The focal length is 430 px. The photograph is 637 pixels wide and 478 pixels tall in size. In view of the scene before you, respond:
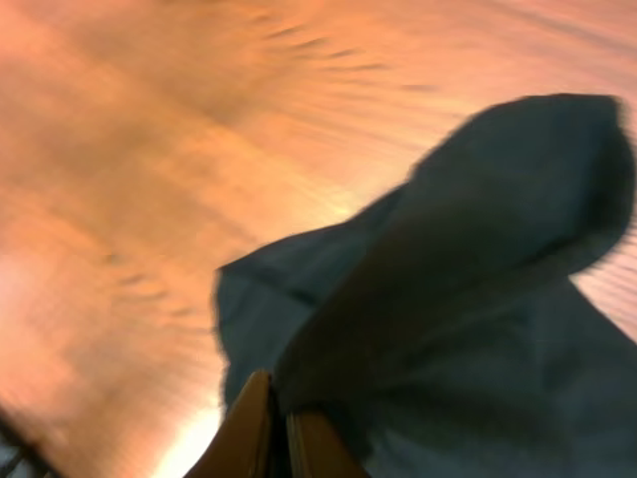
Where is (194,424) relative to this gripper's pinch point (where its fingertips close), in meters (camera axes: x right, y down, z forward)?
(-0.104, 0.134, 0.288)

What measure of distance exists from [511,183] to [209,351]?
0.963 ft

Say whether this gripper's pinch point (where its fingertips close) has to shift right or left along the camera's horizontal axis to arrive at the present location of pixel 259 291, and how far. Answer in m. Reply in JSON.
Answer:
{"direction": "left", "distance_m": 0.044}

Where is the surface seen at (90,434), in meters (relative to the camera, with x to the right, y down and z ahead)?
(-0.221, 0.190, 0.397)

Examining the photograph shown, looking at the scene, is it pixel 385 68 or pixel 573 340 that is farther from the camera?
pixel 385 68

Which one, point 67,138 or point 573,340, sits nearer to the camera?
point 573,340

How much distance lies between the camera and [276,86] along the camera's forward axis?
0.41 meters

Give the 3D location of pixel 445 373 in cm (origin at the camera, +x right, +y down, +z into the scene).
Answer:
(9.2, 9.8, 32.4)

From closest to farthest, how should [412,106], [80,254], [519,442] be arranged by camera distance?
[519,442], [412,106], [80,254]

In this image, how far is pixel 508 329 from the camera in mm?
334

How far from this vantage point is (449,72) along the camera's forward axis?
0.38m

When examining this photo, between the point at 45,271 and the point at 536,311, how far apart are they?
457 millimetres

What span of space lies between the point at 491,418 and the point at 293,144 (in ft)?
0.89

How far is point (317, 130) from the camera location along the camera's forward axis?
15.50 inches

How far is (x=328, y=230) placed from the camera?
1.252 feet

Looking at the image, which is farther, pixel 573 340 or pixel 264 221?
pixel 264 221

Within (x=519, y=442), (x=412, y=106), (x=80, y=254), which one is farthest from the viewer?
(x=80, y=254)

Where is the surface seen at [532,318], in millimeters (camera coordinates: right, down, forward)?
(159, 59, 337)

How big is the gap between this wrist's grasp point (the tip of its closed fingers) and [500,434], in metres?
0.28

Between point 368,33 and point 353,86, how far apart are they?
0.05 meters

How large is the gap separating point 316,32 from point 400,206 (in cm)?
18.5

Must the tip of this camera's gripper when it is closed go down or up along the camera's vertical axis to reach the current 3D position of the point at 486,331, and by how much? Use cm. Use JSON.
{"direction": "down", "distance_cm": 3.4}

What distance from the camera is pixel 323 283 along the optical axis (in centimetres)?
37.1

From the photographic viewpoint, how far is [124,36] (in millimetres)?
441

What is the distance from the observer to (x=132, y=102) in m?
0.43

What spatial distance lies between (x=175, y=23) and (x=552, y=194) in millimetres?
389

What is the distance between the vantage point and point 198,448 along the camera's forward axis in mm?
379
